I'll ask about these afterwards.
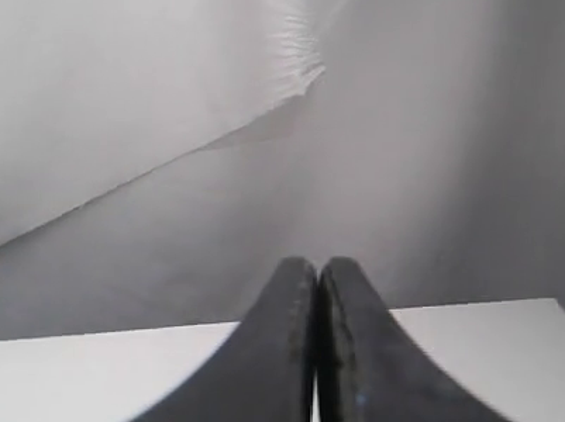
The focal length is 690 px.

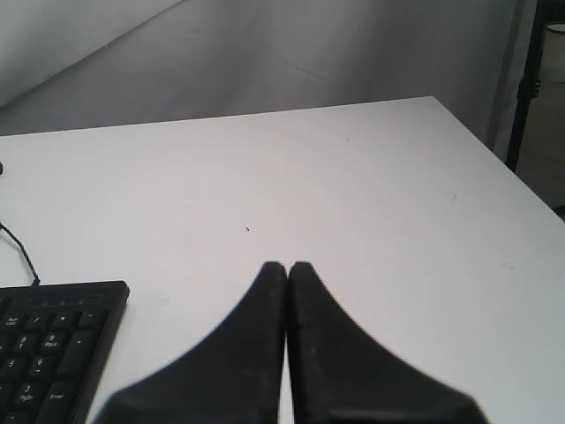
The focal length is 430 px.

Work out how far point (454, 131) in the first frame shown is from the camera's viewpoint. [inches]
35.5 inches
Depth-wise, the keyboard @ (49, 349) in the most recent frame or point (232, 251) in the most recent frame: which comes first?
the keyboard @ (49, 349) in the most recent frame
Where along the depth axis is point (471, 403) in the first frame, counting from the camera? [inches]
2.9 inches
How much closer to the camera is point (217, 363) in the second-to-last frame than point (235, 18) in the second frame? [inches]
28.9 inches
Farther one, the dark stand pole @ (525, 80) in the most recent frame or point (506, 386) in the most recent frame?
the dark stand pole @ (525, 80) in the most recent frame
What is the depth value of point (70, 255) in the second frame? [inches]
16.4 inches
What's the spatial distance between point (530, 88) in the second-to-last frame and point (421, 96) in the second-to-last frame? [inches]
5.6 inches
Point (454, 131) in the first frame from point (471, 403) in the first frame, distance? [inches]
33.9 inches
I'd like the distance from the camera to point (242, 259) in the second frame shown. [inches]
15.6 inches
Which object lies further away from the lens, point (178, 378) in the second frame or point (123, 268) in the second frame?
point (123, 268) in the second frame
